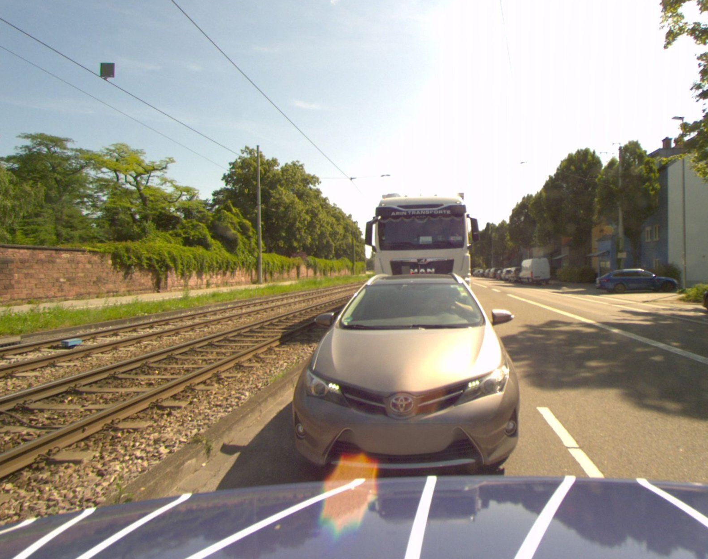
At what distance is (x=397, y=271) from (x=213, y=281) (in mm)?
21937

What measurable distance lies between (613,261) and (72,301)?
3554 cm

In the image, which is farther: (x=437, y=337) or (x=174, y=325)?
(x=174, y=325)

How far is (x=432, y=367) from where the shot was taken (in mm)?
3127

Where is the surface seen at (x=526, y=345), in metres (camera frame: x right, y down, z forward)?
(3.54, 1.37, 7.86)

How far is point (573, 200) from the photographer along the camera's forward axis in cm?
3561

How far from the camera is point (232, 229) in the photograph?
32.3 metres

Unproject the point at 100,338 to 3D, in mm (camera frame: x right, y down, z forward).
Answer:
(-5712, 1363, 10946)

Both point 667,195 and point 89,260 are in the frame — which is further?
point 667,195

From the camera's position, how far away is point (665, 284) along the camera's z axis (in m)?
21.7

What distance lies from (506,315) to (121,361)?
10.2 meters

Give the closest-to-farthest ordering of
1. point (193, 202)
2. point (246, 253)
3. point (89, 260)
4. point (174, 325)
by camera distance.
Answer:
point (174, 325) → point (89, 260) → point (246, 253) → point (193, 202)

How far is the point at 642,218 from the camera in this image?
26.2m

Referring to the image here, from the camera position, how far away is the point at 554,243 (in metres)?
48.4

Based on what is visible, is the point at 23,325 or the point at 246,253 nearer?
the point at 23,325

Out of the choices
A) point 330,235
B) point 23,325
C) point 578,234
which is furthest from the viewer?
point 330,235

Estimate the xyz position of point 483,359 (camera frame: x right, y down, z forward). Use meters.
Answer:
(1.05, 0.64, 3.15)

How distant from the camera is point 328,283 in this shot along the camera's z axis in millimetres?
36710

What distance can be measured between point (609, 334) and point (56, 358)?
1155 centimetres

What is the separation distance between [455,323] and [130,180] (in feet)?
152

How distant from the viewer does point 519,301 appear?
1772cm

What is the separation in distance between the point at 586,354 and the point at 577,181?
115 ft

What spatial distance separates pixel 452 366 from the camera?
10.0 ft
